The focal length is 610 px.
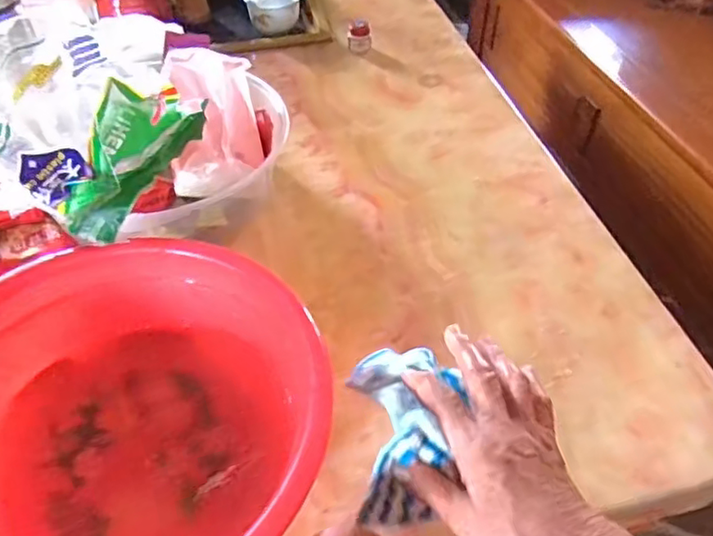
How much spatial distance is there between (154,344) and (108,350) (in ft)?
0.13

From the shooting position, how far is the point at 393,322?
0.58 meters

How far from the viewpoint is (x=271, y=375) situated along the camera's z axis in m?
0.52

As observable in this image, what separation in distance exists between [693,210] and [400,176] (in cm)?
75.0

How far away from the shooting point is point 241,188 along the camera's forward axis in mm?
634

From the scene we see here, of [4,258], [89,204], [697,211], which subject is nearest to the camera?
[89,204]

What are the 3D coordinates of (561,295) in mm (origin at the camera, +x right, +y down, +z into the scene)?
(205, 28, 611)

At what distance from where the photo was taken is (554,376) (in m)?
0.55

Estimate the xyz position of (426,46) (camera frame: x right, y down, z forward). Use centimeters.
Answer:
(11.1, -35.4, 97.9)

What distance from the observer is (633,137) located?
51.46 inches

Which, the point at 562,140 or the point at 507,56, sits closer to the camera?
the point at 562,140

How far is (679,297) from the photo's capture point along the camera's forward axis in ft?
4.26

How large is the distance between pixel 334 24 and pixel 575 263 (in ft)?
2.03

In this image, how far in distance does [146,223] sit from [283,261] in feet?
0.48

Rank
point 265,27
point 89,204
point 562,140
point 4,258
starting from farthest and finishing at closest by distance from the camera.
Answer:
point 562,140, point 265,27, point 4,258, point 89,204

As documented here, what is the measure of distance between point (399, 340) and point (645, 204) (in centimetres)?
98.1

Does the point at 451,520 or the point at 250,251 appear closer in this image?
the point at 451,520

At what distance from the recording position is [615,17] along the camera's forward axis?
1791 millimetres

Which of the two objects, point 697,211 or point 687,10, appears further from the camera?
point 687,10

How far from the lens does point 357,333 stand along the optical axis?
1.877ft

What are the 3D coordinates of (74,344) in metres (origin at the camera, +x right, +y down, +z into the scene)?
(-0.243, 0.066, 0.523)

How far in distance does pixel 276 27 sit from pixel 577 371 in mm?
710

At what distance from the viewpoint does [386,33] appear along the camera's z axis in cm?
101.2
